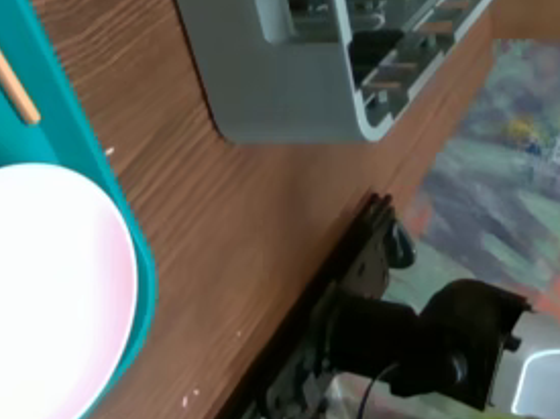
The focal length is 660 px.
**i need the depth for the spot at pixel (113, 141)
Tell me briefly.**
Estimated at 36 cm.

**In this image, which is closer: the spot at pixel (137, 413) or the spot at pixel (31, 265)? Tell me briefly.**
That's the spot at pixel (31, 265).

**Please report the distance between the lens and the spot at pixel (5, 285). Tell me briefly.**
Its depth is about 30 cm.

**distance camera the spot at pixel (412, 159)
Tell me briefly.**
Close to 71 cm.

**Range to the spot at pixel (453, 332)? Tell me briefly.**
Roughly 45 cm from the viewpoint.

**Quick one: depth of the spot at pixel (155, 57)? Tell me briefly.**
Around 38 cm.

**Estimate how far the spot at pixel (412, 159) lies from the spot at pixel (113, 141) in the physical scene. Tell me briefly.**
approx 42 cm

